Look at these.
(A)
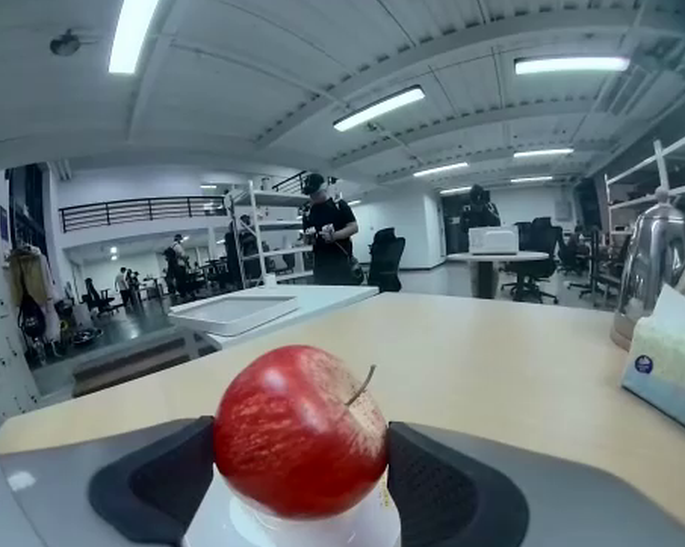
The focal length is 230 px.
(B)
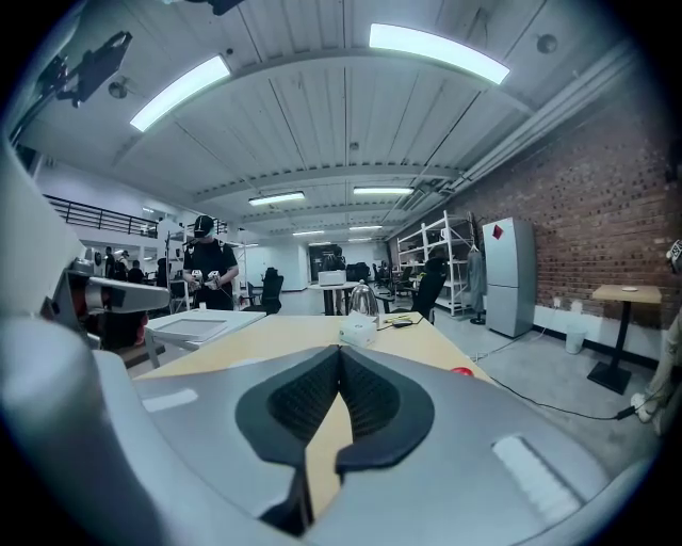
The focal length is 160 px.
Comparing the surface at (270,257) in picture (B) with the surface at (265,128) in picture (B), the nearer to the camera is the surface at (265,128) in picture (B).
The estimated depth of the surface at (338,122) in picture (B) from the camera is 1.61 meters.
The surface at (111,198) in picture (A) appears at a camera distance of 4.50 meters.
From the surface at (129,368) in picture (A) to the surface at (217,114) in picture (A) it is 3.12 meters.
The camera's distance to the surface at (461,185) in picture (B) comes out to 2.45 meters.
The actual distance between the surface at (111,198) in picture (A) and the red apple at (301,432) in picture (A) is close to 8.12 meters.
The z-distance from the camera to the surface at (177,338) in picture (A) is 2.15 meters.
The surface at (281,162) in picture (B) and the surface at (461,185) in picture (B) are 3.29 meters apart.
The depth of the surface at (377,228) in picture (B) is 4.98 meters.
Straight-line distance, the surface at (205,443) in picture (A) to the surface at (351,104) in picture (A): 3.54 meters.
